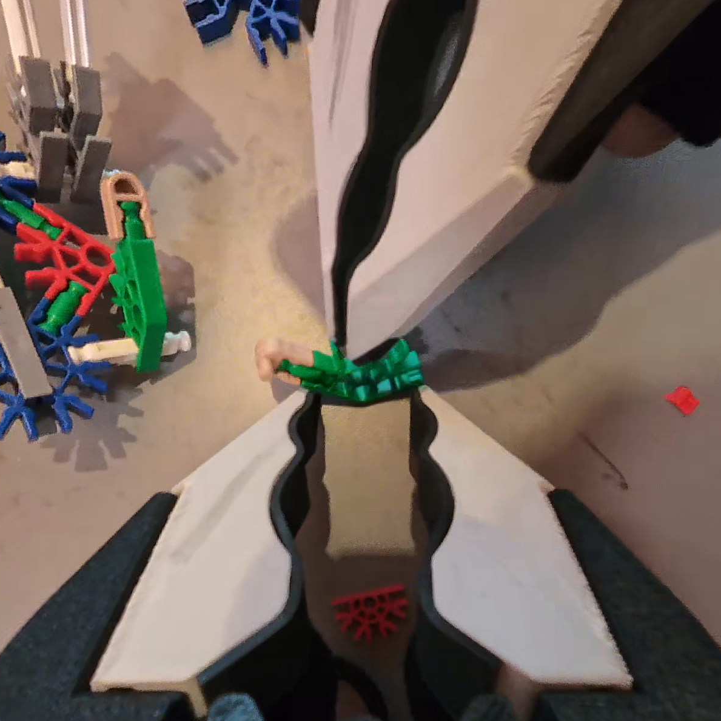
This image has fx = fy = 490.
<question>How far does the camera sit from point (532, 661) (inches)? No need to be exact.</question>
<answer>roughly 2 in</answer>
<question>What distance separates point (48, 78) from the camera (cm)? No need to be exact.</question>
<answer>roughly 13 cm</answer>
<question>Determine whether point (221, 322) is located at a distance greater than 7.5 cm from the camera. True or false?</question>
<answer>true</answer>
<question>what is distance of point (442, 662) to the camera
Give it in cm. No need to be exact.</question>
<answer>roughly 7 cm</answer>
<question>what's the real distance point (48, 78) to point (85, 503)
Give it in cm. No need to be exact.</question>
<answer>roughly 11 cm</answer>
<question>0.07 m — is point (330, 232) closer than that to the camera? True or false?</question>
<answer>false</answer>
